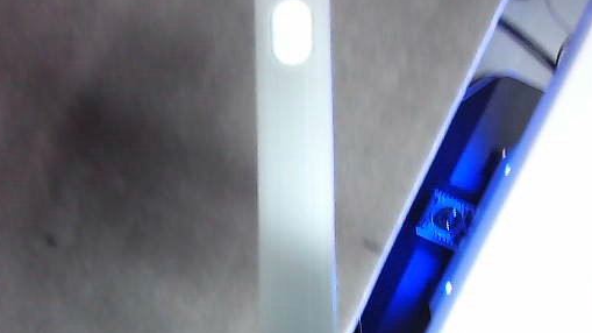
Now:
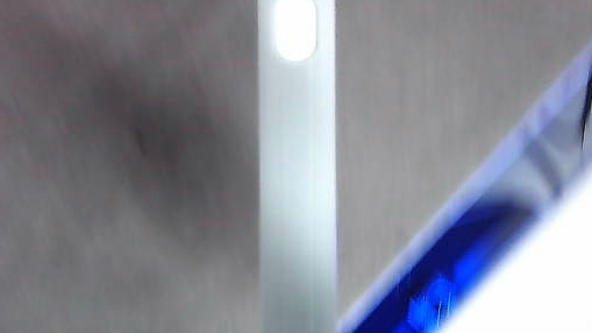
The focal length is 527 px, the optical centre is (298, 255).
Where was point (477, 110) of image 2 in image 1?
[408, 98]
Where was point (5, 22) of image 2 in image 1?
out of view
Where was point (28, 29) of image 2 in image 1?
out of view
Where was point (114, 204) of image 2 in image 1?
[55, 330]
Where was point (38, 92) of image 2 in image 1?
out of view
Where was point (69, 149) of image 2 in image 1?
out of view
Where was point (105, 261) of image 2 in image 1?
out of view
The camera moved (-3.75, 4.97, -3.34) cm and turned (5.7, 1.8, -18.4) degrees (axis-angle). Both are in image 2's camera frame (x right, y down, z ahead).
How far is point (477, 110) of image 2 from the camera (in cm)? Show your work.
In image 1: (408, 98)
Lens distortion: small
Corrected for the turn = (408, 98) rotated by (-5.7, -1.8, 18.4) degrees = (423, 192)
Parallax in y = 192 − 110 = 82 px
Pixels from centre = 192 − 255 = -63 px
Depth = (focal length × move down − pixels from centre × move ahead) ÷ parallax = (527 × 4.97 − (-63) × (-3.34)) ÷ 82 = (2619.19 − 210.42) ÷ 82 = 2408.77 ÷ 82 = 29.4 cm
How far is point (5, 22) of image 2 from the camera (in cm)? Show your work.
In image 1: out of view, so can't triangulate
Depth ≈ 29.2 cm
